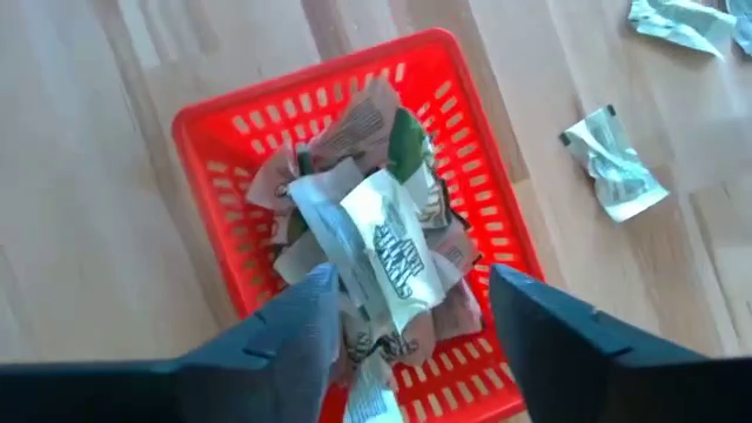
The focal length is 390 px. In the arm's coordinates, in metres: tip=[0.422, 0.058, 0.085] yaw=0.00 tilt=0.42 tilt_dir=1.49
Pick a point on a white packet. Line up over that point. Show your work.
White packet: at (380, 206)
Going straight down, the gripper lands at: (403, 267)
Offset right in the image: about -0.010 m
Offset up in the image: about 0.024 m
Image right, in the arm's axes = (cos(yaw), sin(yaw)) = (cos(0.00), sin(0.00)) = (1.000, 0.000)
Image up, in the arm's axes = (-sin(yaw), cos(yaw)) = (0.000, 1.000)
Move = offset right * image right + offset up * image up = -0.010 * (1.000, 0.000) + 0.024 * (0.000, 1.000) = (-0.010, 0.024) m
New position = tip + move = (0.422, 0.058) + (-0.010, 0.024) = (0.412, 0.082) m
Distance to move = sqrt((-0.010)^2 + 0.024^2) = 0.026 m
Already lined up (within 0.02 m)? 0.026 >= 0.02, so no
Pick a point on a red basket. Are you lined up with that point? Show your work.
Red basket: at (230, 129)
Going straight down, the gripper lands at: (403, 267)
Offset right in the image: about -0.071 m
Offset up in the image: about 0.055 m
Image right, in the arm's axes = (cos(yaw), sin(yaw)) = (cos(0.00), sin(0.00)) = (1.000, 0.000)
Image up, in the arm's axes = (-sin(yaw), cos(yaw)) = (0.000, 1.000)
Move = offset right * image right + offset up * image up = -0.071 * (1.000, 0.000) + 0.055 * (0.000, 1.000) = (-0.071, 0.055) m
New position = tip + move = (0.422, 0.058) + (-0.071, 0.055) = (0.351, 0.113) m
Distance to move = sqrt((-0.071)^2 + 0.055^2) = 0.090 m
Lined up (within 0.02 m)? 0.090 >= 0.02, so no
